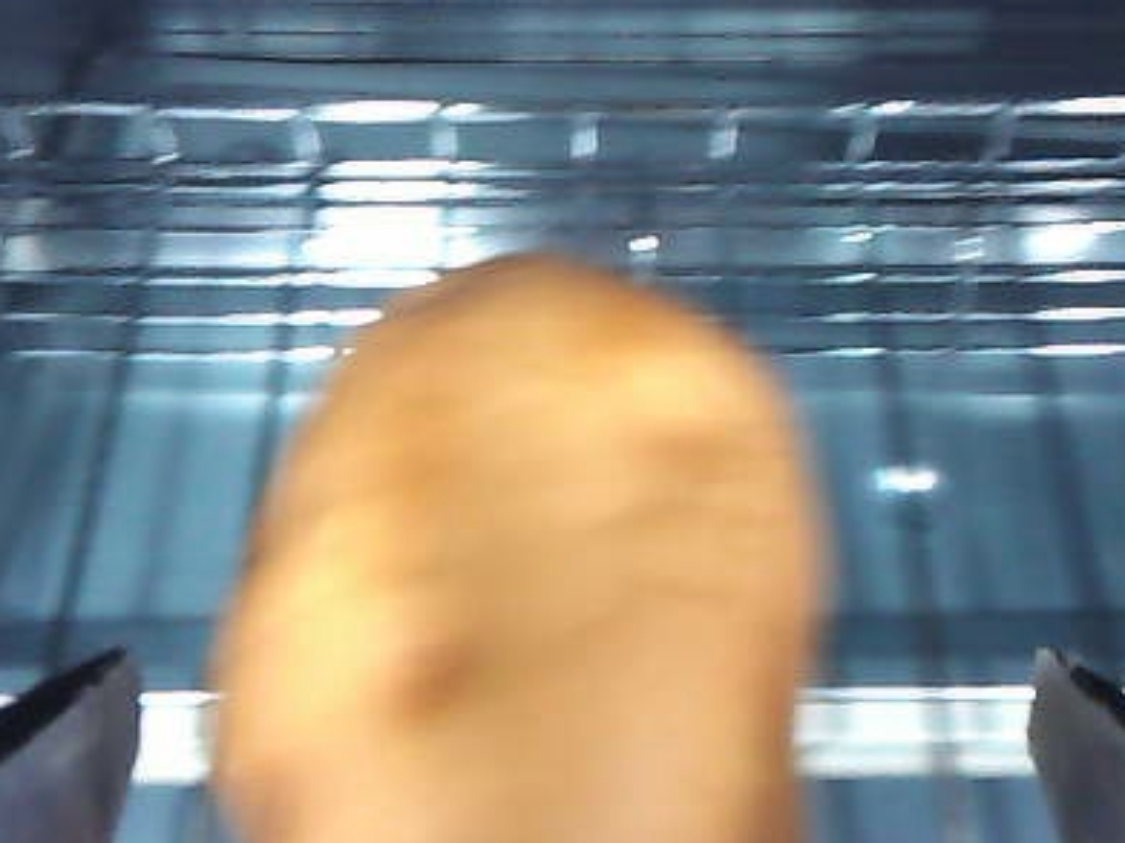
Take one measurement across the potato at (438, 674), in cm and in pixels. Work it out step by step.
True size ≈ 6.5 cm
Edge pixels: (217, 654), (796, 708)
Size in the image = sqrt((796 - 217)^2 + (708 - 654)^2) = 582 px
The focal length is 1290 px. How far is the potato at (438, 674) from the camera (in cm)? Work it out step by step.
Distance = focal length * true size / size in the image = 1290 * 6.5 / 582 = 14.4 cm
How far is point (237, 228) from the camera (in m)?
0.253
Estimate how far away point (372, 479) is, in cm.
14.9
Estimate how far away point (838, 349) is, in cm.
24.7
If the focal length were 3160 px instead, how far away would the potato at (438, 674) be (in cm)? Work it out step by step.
Distance = focal length * true size / size in the image = 3160 * 6.5 / 582 = 35.3 cm
